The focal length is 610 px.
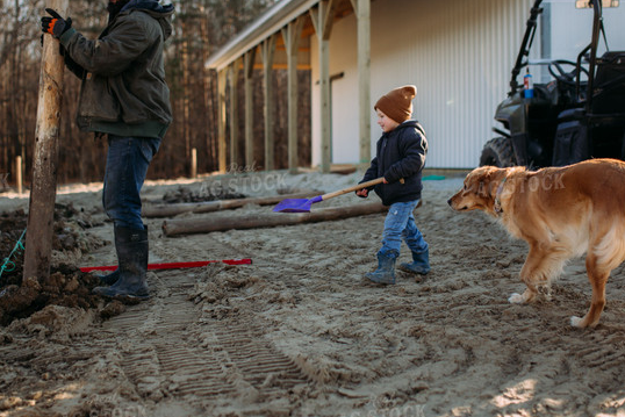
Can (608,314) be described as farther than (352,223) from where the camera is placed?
No

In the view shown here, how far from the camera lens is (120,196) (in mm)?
4536

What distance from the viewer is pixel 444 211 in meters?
8.10

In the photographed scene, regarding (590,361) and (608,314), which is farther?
(608,314)

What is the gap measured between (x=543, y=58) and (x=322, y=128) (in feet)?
14.6

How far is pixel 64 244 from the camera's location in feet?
21.4

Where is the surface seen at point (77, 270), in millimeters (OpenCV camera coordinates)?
(-1971, 516, 5078)

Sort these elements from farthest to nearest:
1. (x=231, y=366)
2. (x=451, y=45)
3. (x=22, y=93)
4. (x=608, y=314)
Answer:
(x=22, y=93)
(x=451, y=45)
(x=608, y=314)
(x=231, y=366)

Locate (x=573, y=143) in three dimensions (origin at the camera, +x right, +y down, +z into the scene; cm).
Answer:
(299, -75, 718)

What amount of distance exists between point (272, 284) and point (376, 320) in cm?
133

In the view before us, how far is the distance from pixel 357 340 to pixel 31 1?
2437cm

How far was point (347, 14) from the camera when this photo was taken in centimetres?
1895

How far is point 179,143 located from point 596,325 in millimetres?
25195

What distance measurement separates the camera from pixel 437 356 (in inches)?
137

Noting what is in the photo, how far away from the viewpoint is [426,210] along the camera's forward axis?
326 inches

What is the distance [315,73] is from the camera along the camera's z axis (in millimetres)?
21756

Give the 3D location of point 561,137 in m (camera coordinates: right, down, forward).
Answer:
(2.96, -0.85, 7.44)

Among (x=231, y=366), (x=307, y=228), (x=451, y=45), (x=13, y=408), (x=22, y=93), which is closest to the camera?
(x=13, y=408)

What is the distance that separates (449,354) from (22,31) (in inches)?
968

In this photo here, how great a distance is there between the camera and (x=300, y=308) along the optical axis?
450cm

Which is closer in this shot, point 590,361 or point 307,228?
point 590,361

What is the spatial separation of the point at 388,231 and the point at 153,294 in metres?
2.01

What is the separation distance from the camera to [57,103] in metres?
4.32
